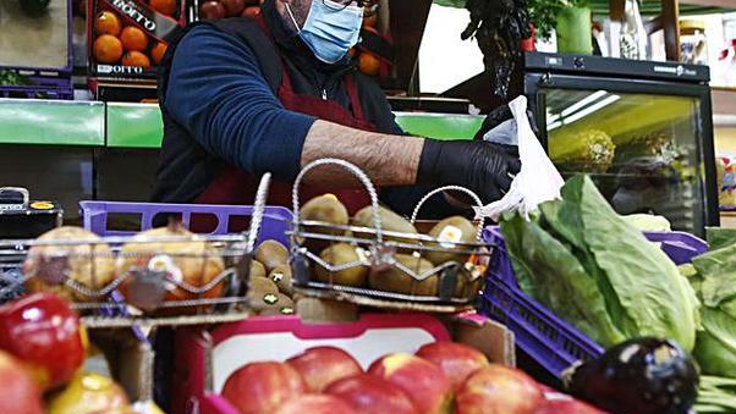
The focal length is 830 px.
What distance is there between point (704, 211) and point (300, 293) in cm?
309

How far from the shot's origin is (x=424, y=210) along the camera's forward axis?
2575 millimetres

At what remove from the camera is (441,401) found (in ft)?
3.85

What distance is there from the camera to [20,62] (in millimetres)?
4138

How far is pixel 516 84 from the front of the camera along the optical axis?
364 centimetres

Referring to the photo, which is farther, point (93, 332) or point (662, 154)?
point (662, 154)

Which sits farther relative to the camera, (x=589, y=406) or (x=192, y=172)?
(x=192, y=172)

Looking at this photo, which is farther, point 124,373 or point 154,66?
point 154,66

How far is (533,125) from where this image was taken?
11.6 feet

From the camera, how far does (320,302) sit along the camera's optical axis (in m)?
1.36

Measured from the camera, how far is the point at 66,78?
3.80m

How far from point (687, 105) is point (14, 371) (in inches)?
151

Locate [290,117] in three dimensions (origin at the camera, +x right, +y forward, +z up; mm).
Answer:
(-198, 2100, 227)

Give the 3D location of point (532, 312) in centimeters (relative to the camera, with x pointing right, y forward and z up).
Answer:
(29, 149, -19)

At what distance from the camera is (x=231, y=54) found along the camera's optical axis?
7.88ft

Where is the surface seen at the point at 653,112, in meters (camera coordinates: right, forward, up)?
(1.38, 4.06, 0.46)

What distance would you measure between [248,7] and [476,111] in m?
1.21

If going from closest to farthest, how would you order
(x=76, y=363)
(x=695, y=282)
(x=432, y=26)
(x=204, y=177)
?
1. (x=76, y=363)
2. (x=695, y=282)
3. (x=204, y=177)
4. (x=432, y=26)

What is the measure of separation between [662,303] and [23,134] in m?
2.69

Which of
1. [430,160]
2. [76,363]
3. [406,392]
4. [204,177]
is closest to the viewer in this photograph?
[76,363]

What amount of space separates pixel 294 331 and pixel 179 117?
126 cm

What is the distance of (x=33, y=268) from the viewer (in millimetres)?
1119

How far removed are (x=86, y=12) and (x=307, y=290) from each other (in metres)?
3.28
